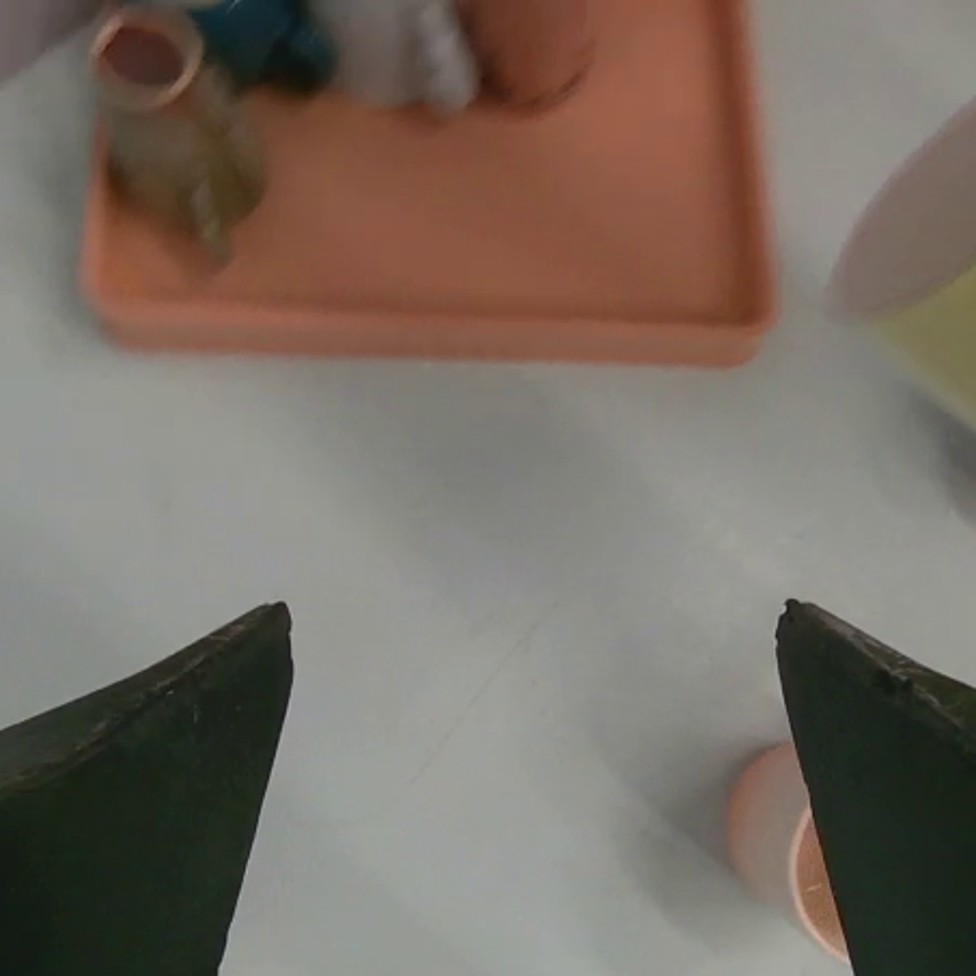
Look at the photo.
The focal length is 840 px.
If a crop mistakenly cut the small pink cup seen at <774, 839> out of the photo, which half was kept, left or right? left
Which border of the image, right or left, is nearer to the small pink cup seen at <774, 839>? right
